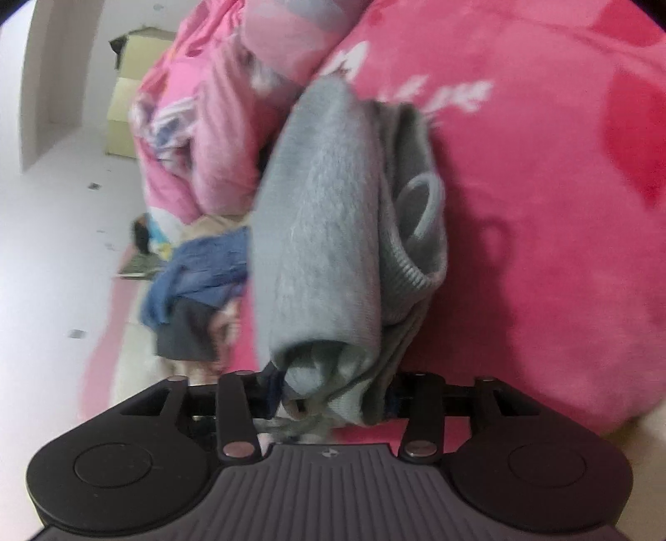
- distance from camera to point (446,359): 14.1 cm
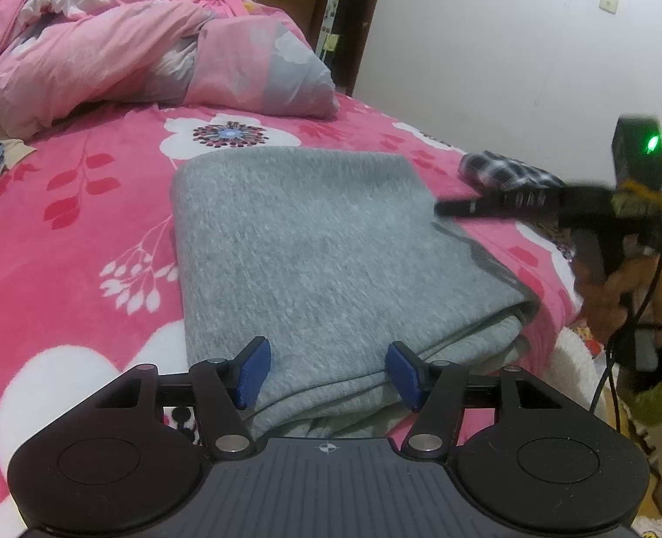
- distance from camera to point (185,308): 17.3 cm
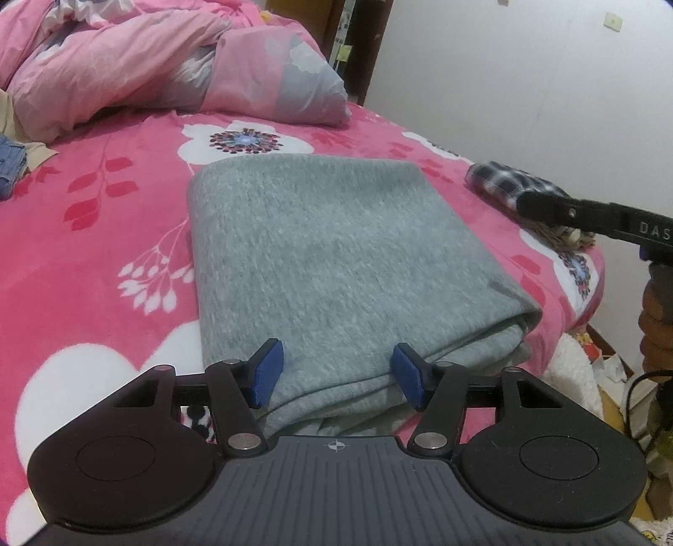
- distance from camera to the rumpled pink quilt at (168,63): 46.3 cm
